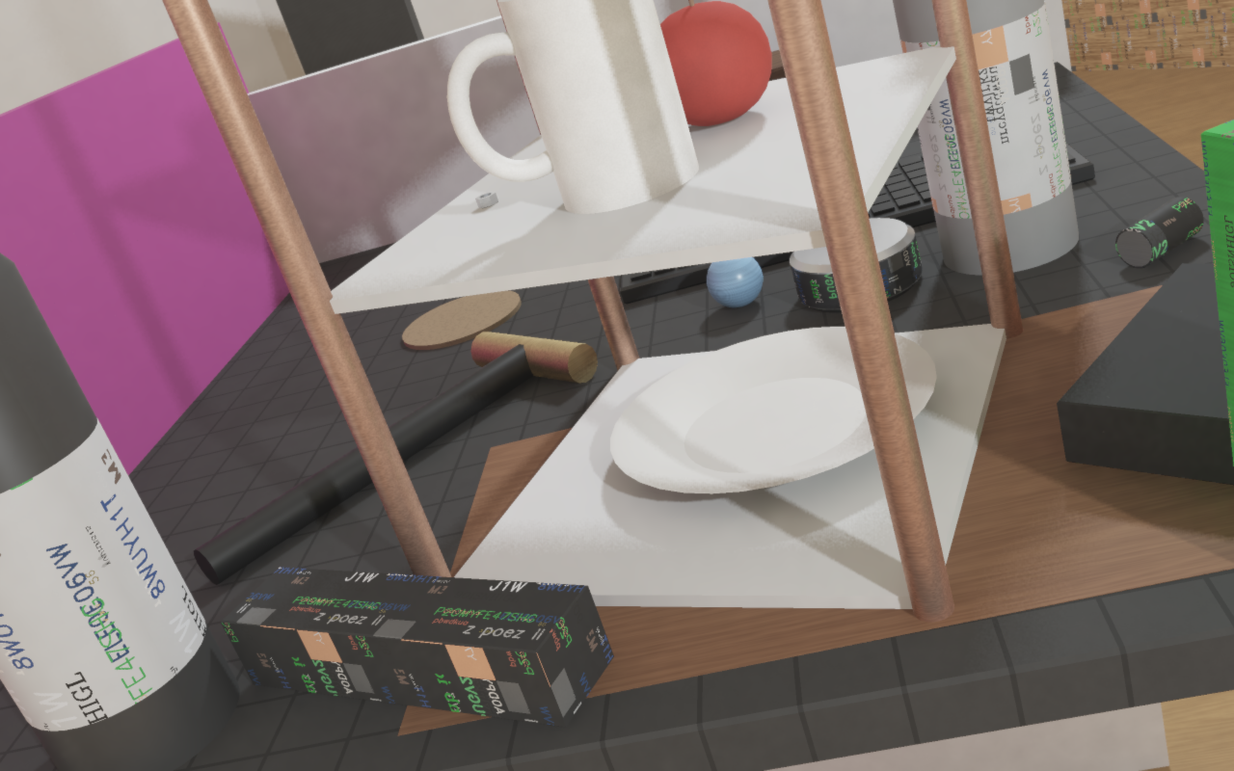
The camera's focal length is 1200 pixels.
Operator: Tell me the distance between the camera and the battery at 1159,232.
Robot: about 713 mm
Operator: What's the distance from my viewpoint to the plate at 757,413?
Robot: about 678 mm
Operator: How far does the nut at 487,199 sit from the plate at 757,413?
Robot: about 194 mm
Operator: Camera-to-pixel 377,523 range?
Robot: about 720 mm
